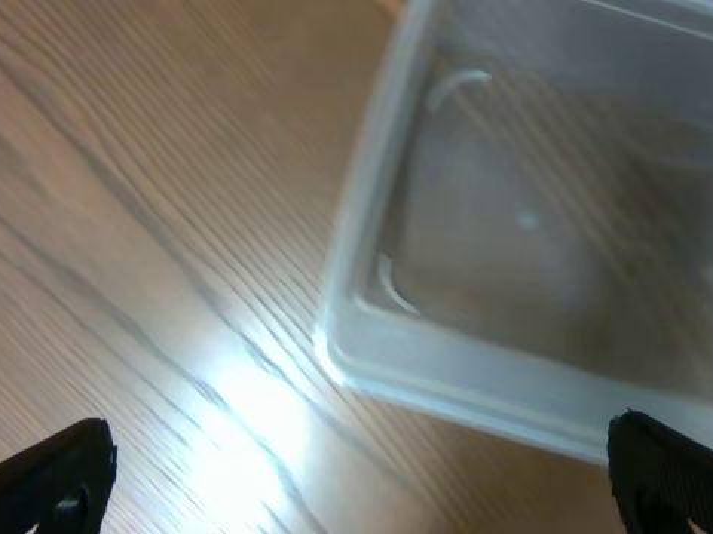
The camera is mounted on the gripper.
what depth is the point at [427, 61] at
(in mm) 278 millimeters
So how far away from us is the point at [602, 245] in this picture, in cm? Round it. 29 centimeters
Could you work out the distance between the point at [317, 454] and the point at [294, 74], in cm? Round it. 24 centimeters
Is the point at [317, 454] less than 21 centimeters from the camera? no
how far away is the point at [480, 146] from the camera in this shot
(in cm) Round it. 28 centimeters
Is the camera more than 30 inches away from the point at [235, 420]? no
